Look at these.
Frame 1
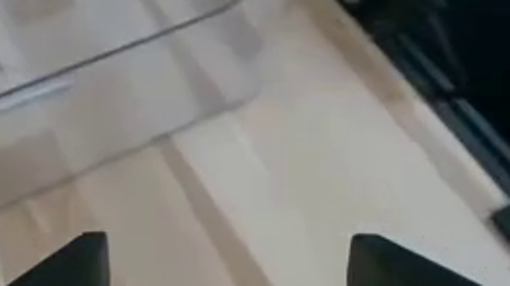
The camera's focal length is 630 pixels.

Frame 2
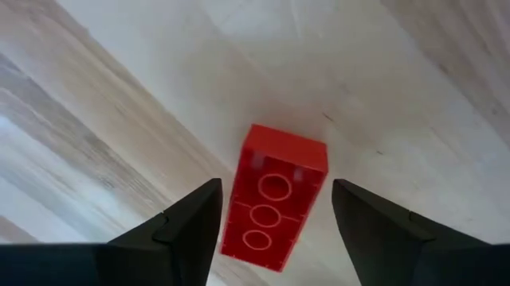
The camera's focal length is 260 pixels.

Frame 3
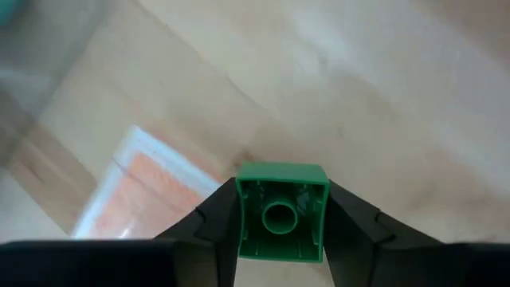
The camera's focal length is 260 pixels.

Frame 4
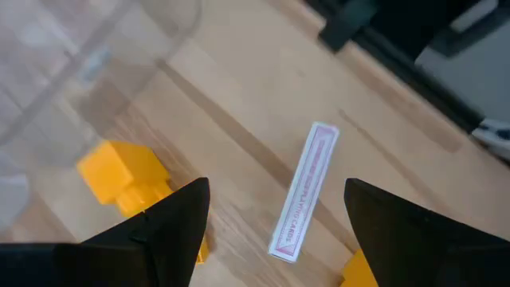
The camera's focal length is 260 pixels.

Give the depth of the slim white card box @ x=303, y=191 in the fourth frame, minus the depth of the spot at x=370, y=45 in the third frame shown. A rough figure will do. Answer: 10 cm.
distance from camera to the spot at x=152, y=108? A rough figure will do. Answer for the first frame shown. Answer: About 32 cm.
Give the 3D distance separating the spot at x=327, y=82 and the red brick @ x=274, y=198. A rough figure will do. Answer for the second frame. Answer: About 5 cm.
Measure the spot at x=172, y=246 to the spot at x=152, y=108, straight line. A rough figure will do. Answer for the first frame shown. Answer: About 8 cm.
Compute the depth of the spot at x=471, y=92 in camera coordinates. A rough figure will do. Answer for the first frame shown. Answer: About 35 cm.
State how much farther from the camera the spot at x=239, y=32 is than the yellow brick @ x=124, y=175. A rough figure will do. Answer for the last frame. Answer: About 7 cm.
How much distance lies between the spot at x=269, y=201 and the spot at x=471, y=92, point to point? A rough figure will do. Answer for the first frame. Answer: About 13 cm.
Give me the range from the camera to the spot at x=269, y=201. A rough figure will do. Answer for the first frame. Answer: About 30 cm.
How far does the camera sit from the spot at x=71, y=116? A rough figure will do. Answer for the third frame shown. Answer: About 15 cm.
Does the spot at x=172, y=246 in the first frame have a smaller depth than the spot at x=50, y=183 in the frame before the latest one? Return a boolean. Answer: False
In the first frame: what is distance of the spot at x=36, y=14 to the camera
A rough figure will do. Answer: About 35 cm.
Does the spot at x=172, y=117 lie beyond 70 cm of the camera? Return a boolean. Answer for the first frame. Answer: False
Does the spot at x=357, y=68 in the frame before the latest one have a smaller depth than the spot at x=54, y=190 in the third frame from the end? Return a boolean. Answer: True
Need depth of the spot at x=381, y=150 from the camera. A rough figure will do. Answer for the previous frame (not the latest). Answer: About 13 cm.
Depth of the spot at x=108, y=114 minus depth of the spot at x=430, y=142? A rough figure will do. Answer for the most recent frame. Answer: About 3 cm.
